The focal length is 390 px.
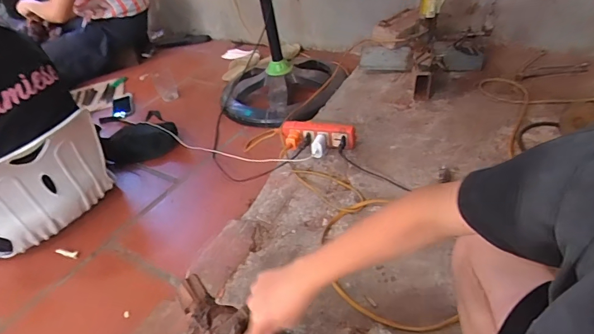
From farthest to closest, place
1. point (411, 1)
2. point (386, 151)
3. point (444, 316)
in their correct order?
point (411, 1)
point (386, 151)
point (444, 316)

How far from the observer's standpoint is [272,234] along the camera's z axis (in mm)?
820

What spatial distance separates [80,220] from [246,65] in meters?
0.864

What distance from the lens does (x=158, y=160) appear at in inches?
47.58

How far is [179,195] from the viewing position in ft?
3.593

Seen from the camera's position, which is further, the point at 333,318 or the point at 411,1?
the point at 411,1

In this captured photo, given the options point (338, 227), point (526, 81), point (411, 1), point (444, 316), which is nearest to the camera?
point (444, 316)

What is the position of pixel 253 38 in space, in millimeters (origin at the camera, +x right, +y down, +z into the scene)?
(-200, -592, 1802)

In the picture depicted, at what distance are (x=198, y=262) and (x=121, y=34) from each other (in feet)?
4.022

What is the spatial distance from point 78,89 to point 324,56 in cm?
104.7

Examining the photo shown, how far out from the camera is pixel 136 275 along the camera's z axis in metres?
0.853

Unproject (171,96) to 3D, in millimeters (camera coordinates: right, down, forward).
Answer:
(-482, -270, 1492)

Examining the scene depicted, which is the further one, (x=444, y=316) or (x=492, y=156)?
(x=492, y=156)

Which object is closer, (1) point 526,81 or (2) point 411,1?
(1) point 526,81

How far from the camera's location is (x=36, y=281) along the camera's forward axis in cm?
90.2

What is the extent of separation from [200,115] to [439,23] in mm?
842

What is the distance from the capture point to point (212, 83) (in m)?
1.594

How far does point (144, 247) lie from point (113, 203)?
0.738 feet

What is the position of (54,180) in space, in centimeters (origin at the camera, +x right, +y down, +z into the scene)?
(-56.1, 3.2, 90.3)

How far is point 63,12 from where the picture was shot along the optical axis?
4.825 feet

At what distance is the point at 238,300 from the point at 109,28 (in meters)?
1.338

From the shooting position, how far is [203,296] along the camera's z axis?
55.2 cm

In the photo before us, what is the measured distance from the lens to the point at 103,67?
5.379 ft
